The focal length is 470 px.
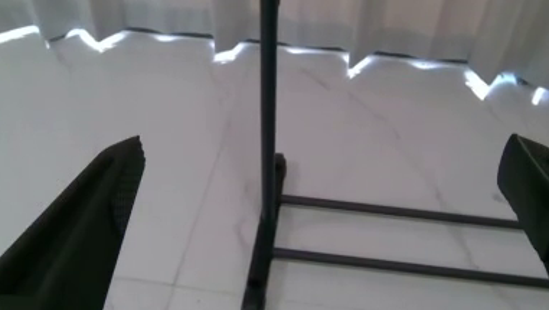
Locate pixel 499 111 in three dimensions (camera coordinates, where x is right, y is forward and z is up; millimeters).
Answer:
(637, 1297, 122)

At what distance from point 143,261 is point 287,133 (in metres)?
0.490

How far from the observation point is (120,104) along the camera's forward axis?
1.261m

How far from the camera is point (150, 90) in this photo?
4.307ft

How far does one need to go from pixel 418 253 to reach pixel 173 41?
3.374 feet

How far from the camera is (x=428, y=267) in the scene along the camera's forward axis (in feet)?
2.917

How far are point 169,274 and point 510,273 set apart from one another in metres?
0.657

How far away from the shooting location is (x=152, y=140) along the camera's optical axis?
3.725 ft

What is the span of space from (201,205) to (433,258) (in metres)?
0.489

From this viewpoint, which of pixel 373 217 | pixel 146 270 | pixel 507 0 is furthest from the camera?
pixel 507 0

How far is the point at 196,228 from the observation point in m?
0.953

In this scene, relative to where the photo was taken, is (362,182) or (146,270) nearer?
(146,270)

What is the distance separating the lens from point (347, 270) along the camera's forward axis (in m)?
0.885

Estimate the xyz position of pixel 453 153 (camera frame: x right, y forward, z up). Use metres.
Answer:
(0.450, 1.154, 0.003)

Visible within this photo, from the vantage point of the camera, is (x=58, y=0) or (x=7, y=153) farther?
(x=58, y=0)

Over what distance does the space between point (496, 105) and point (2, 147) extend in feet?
4.278

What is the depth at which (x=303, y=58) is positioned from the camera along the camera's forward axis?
1.470 m

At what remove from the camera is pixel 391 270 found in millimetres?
885

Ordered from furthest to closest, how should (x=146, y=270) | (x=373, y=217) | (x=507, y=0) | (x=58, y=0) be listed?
(x=58, y=0) → (x=507, y=0) → (x=373, y=217) → (x=146, y=270)

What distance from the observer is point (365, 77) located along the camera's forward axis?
140.6cm

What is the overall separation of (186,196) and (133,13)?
0.777m

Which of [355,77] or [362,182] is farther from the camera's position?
[355,77]

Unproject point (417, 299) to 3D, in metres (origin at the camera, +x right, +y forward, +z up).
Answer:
(0.264, 0.843, -0.265)
